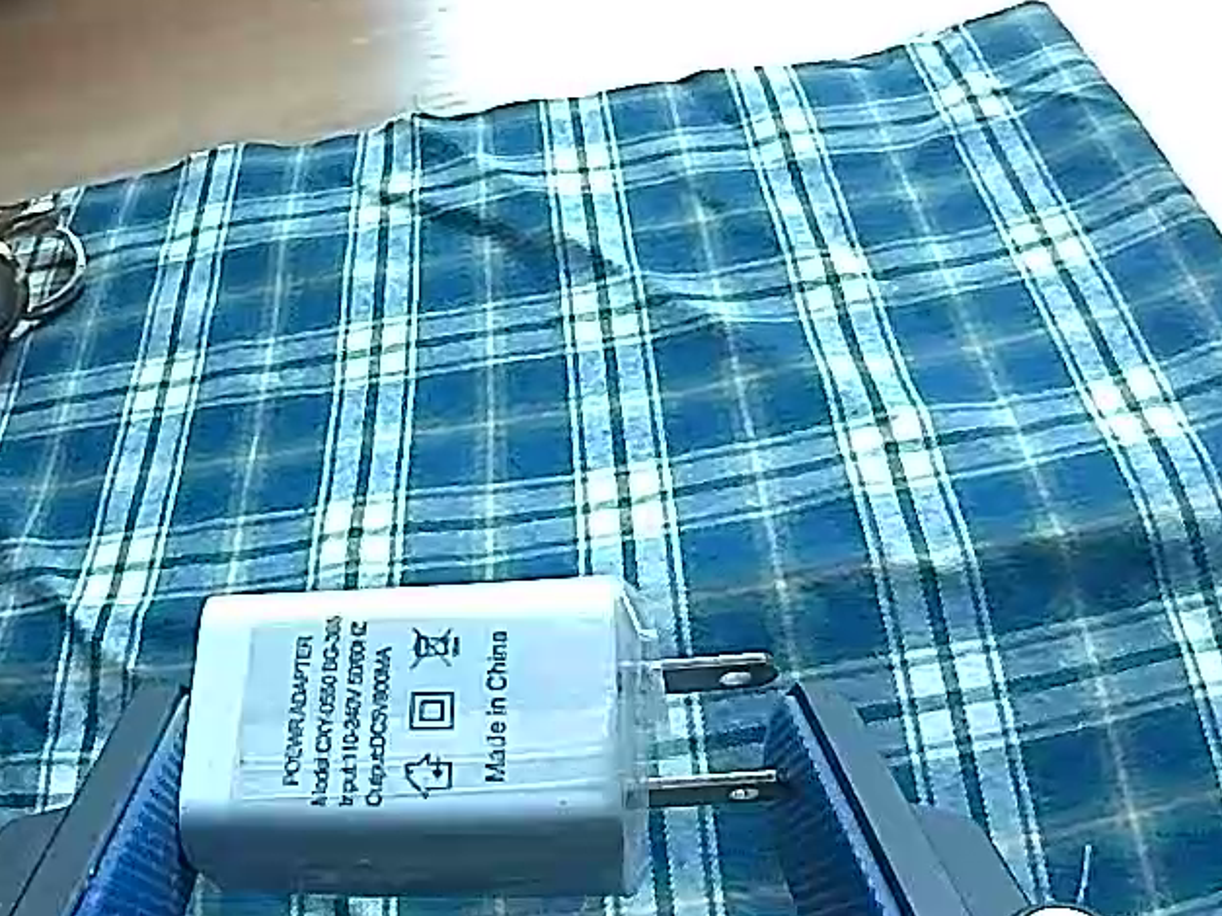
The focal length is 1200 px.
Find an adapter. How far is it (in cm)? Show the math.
Pixel: (427, 759)
Edge pixels: (477, 583), (477, 893)
Span in pixels = 893 - 583 = 310 px
True span ≈ 3.0 cm
Depth = focal length · true span / span in pixels = 1200 · 3.0 / 310 = 11.6 cm
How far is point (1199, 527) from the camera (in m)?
0.14
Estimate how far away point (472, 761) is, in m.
0.10
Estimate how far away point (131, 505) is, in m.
0.19
